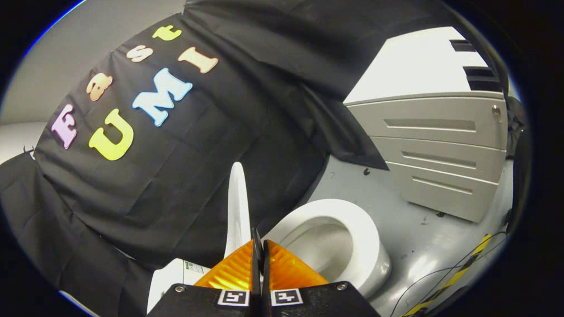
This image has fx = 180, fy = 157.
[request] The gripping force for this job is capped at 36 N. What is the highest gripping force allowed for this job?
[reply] The highest gripping force allowed is 36 N.
[request] How far away from the viewer does the spot at (200, 157) sit? Roughly is fine.
[reply] Maybe 92 cm.
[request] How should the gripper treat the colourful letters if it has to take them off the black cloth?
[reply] Peel them off gently by the edges.
[request] am i right that the spot at (162, 150) is further from camera than the grey floor at (404, 219)
Answer yes or no.
[reply] Yes
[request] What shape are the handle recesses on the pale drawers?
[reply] They are long, narrow and roughly rectangular.
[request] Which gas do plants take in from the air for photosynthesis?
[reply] Carbon dioxide.
[request] Camera distance of the spot at (218, 42)? Roughly is fine.
[reply] 93 cm, roughly.
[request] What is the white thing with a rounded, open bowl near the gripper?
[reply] It is a toilet.
[request] Which one is deeper in the image, the spot at (273, 79) or the spot at (195, 225)?
[reply] The spot at (273, 79), I'd say.
